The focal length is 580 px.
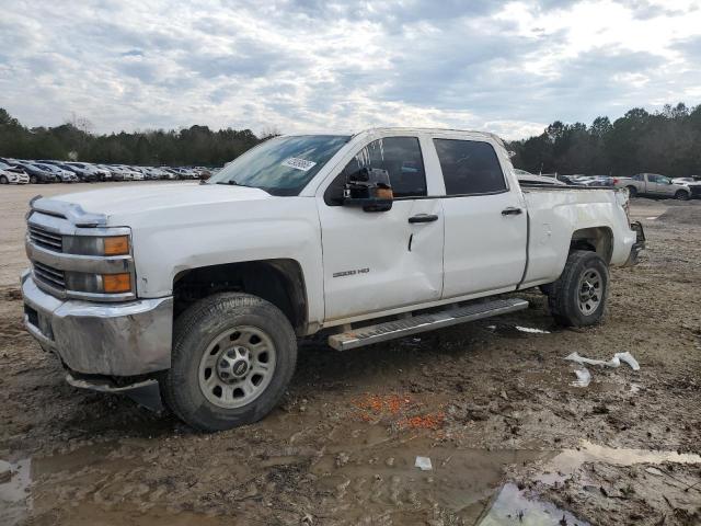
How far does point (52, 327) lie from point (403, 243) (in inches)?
96.3

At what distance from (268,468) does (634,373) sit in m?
3.36

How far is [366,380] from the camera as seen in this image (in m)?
4.76

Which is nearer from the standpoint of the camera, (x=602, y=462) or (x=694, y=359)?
(x=602, y=462)

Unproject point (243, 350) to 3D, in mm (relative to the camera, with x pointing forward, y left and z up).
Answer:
(3760, 692, -564)

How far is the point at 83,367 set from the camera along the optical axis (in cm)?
331

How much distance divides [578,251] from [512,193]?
4.64 ft

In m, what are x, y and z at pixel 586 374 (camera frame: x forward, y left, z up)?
(4.96, -2.02, -0.95)

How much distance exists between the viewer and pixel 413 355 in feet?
17.7

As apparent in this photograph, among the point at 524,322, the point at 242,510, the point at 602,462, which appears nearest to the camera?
the point at 242,510

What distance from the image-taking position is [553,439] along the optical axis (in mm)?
3775

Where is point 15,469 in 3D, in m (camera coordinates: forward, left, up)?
(3.30, 1.90, -1.17)

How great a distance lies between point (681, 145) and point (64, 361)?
75079 mm

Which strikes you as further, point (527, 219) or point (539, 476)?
point (527, 219)

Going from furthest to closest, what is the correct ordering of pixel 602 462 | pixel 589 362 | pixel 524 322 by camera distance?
pixel 524 322, pixel 589 362, pixel 602 462

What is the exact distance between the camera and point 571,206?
5887 mm

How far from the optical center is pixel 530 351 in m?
5.53

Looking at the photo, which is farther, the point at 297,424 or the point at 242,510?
the point at 297,424

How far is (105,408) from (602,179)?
40661 millimetres

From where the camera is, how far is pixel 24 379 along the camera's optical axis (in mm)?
4570

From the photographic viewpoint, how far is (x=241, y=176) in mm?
4719

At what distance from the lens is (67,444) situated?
11.8 feet

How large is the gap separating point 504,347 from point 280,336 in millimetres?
2671
